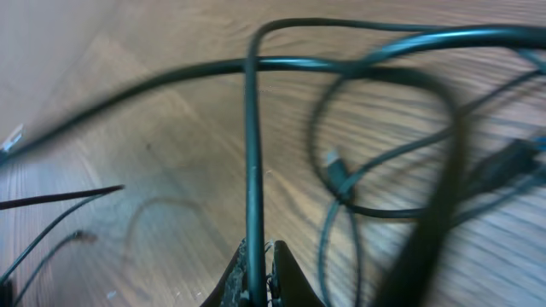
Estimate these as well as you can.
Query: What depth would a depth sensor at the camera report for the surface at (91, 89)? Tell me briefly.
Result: Depth: 54.8 cm.
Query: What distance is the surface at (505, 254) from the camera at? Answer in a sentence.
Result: I'd say 13.7 cm.
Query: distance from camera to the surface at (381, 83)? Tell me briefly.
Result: 21.1 cm or so.
